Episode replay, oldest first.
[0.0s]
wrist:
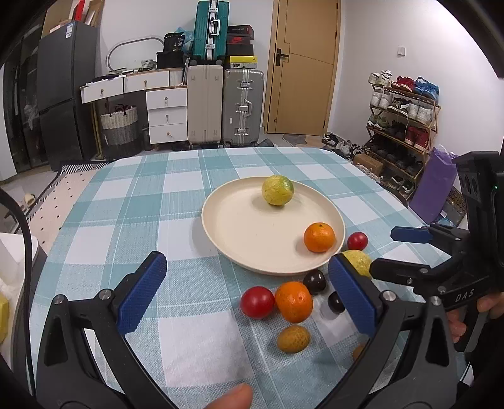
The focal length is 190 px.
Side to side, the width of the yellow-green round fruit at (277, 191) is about 5 centimetres.
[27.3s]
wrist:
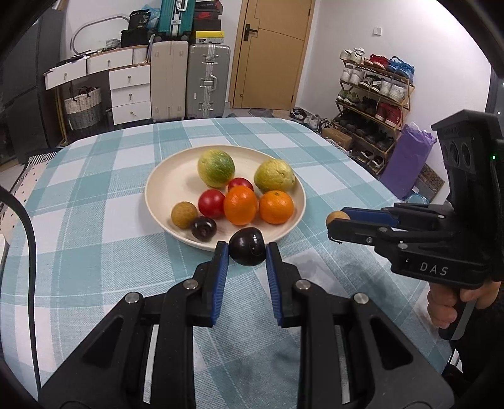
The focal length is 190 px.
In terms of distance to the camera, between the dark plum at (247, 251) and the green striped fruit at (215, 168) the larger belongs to the green striped fruit.
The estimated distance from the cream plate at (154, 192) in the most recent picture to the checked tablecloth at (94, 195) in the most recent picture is 11 centimetres.
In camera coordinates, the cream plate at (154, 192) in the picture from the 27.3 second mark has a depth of 21 centimetres.
